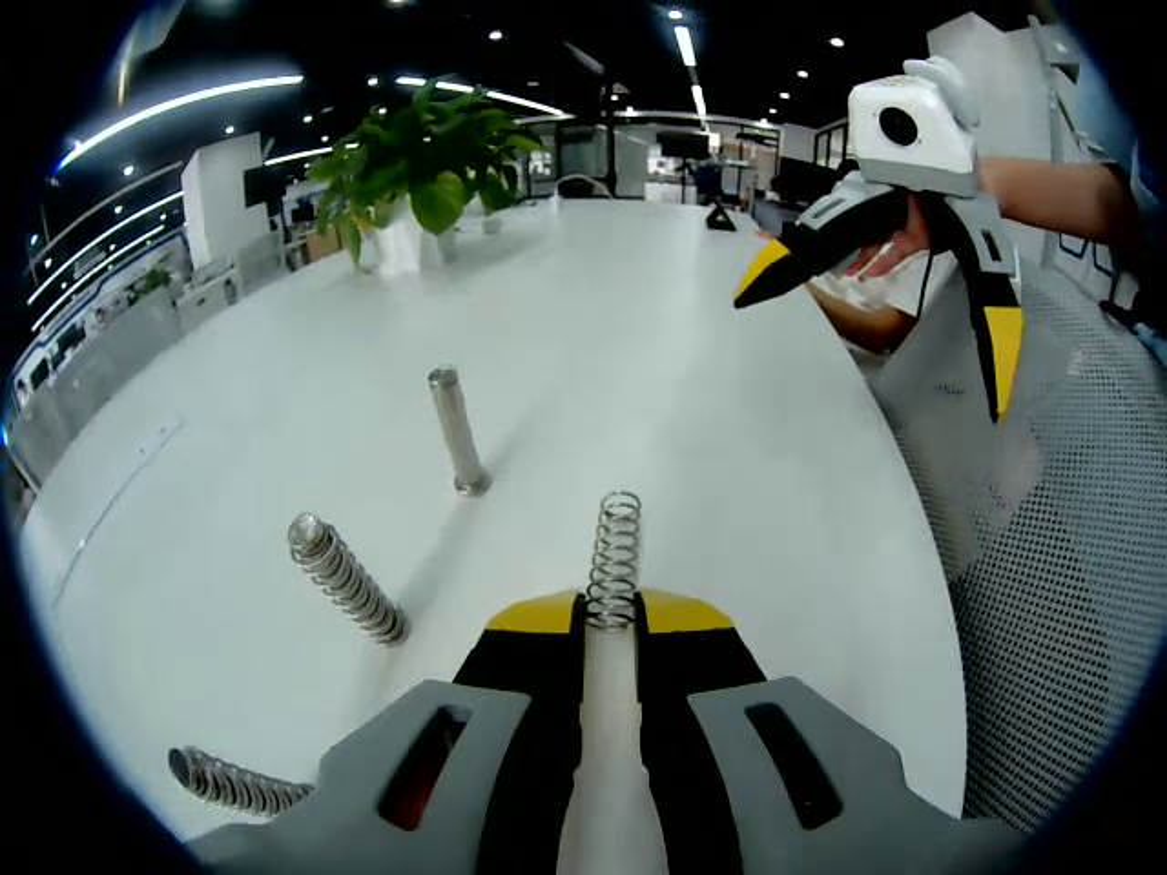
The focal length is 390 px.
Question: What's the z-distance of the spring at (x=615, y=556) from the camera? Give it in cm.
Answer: 14

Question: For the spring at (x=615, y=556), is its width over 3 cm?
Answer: Nope.

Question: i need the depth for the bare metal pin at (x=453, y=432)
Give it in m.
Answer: 0.15

